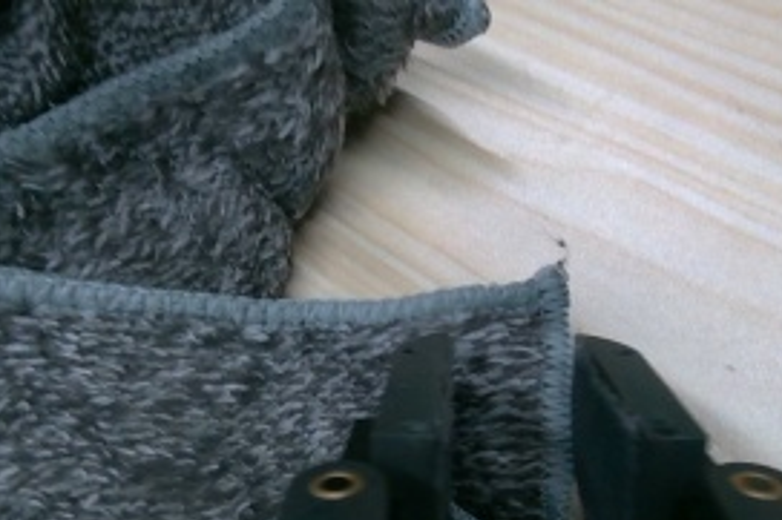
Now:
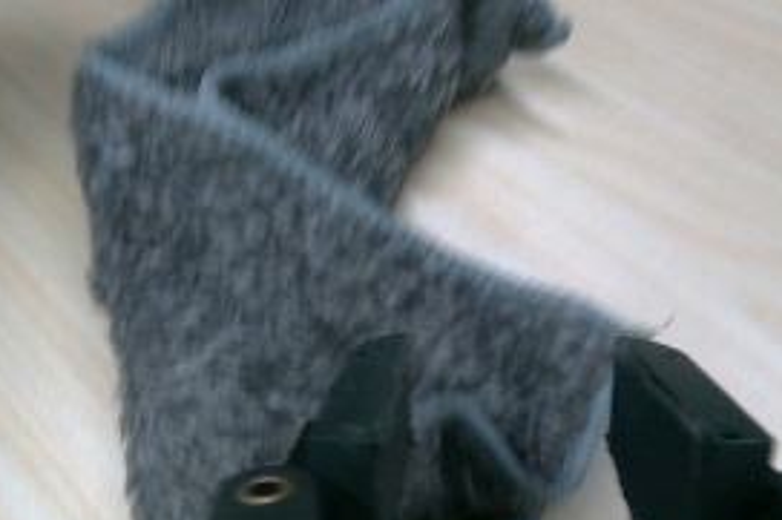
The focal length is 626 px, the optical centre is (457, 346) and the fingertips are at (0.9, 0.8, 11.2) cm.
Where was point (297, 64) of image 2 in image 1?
[103, 119]
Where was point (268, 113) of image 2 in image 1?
[75, 205]
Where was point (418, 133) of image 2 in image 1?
[301, 195]
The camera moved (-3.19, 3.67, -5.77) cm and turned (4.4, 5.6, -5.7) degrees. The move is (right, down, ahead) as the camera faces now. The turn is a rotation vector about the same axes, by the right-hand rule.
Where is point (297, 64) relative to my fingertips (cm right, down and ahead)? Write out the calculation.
Same point in image 1: (103, 119)
Lens distortion: small
With the camera's turn undone = (103, 119) rotated by (-4.4, -5.6, 5.7) degrees = (52, 122)
Shift in x = 52 - 297 = -245 px
Pixels from centre = 52 - 457 = -405 px
Depth = (focal length * move right - pixels from centre * move ahead) / shift = (626 * (-3.19) - (-405) * (-5.77)) / (-245) = (-1996.94 - 2336.85) / (-245) = -4333.79 / (-245) = 17.7 cm
Right of the camera = (x - centre x) * depth / focal length = (297 - 457) * 17.7 / 626 = -4.5 cm
Down from the camera = (y - centre y) * depth / focal length = (64 - 346) * 17.7 / 626 = -8.0 cm
From the fingertips = (right, down, depth) - fingertips = (-4.5, -8.0, 17.7) - (0.9, 0.8, 11.2) = (-5.4, -8.8, 6.5) cm
Between the fingers? no
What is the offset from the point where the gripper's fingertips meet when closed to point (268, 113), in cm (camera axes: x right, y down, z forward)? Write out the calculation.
Same point in image 1: (75, 205)
Lens distortion: small
With the camera's turn undone = (75, 205) rotated by (-4.4, -5.6, 5.7) degrees = (8, 205)
Shift in x = 8 - 268 = -260 px
Pixels from centre = 8 - 457 = -449 px
Depth = (focal length * move right - pixels from centre * move ahead) / shift = (626 * (-3.19) - (-449) * (-5.77)) / (-260) = (-1996.94 - 2590.73) / (-260) = -4587.67 / (-260) = 17.6 cm
Right of the camera = (x - centre x) * depth / focal length = (268 - 457) * 17.6 / 626 = -5.3 cm
Down from the camera = (y - centre y) * depth / focal length = (113 - 346) * 17.6 / 626 = -6.6 cm
From the fingertips = (right, down, depth) - fingertips = (-5.3, -6.6, 17.6) - (0.9, 0.8, 11.2) = (-6.2, -7.4, 6.4) cm
Between the fingers? no
